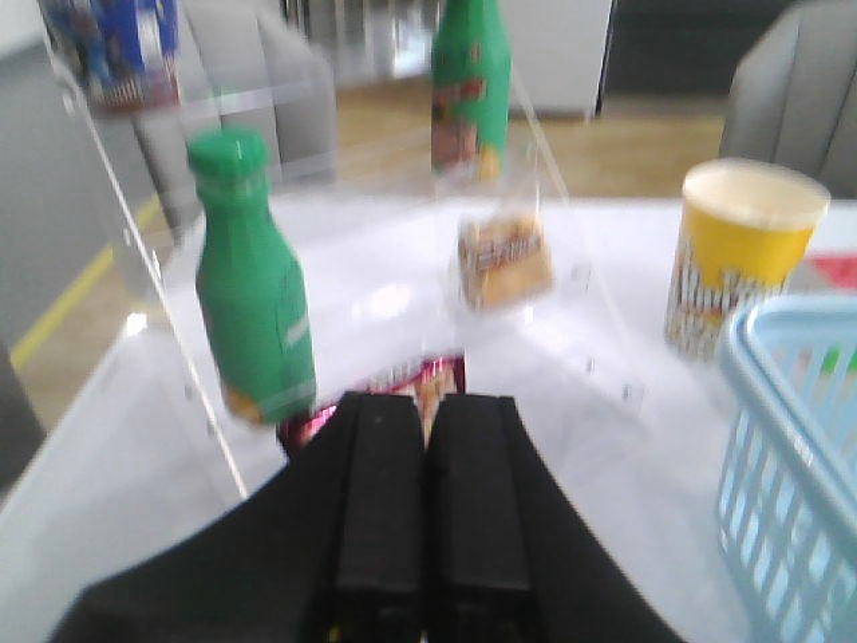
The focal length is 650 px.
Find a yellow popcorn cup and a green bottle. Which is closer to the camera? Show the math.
Yellow popcorn cup: at (757, 221), depth: about 54.6 cm
Green bottle: at (251, 294), depth: about 39.2 cm
Comparison: 39.2 < 54.6
Closer to the camera: green bottle
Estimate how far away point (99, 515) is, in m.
0.520
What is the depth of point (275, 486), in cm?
8.4
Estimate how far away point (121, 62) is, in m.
0.431
